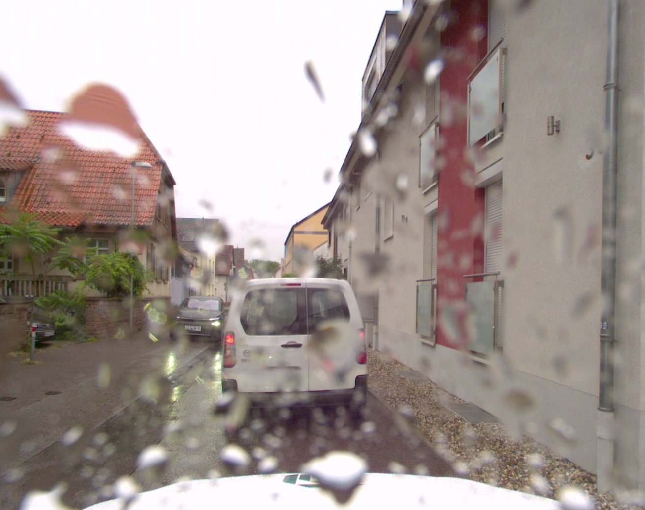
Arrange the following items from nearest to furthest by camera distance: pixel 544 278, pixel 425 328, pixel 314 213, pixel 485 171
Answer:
1. pixel 544 278
2. pixel 485 171
3. pixel 425 328
4. pixel 314 213

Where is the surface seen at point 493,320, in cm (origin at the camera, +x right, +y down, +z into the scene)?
(233, 89, 653)

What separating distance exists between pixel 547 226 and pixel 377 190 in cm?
933

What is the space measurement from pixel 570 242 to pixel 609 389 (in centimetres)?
140

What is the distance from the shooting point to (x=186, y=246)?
52757 millimetres

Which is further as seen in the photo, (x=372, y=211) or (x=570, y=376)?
(x=372, y=211)

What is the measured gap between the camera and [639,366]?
367 centimetres

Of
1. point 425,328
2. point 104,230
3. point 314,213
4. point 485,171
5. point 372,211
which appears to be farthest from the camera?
point 314,213

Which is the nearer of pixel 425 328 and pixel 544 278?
pixel 544 278

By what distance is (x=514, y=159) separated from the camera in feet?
19.2

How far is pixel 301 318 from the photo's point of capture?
5.59 m

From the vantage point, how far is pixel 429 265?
9522mm

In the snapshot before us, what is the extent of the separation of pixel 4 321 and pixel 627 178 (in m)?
12.5

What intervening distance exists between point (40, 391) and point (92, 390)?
30.4 inches

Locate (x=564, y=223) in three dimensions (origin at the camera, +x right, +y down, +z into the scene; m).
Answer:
(2.35, -0.29, 4.72)

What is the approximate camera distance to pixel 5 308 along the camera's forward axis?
11166 mm

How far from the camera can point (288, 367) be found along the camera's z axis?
5469 millimetres

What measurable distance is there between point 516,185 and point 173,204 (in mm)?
23525

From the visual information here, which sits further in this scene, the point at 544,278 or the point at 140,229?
the point at 140,229

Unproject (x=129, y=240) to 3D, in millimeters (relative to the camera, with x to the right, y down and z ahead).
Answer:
(-7123, -480, 17742)

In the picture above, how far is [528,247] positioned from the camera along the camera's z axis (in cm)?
539

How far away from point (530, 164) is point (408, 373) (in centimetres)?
518

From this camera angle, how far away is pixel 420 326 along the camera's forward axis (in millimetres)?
9294
